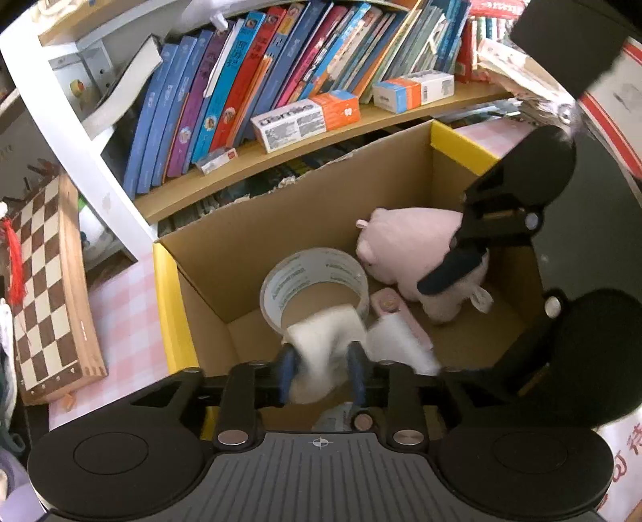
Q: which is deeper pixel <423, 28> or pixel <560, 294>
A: pixel <423, 28>
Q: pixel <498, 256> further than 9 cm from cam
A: yes
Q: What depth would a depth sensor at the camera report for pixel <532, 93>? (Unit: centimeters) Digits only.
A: 29.2
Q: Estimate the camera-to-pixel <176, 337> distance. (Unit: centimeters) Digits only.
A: 13.9
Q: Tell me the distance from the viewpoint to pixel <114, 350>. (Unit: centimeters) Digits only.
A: 27.3
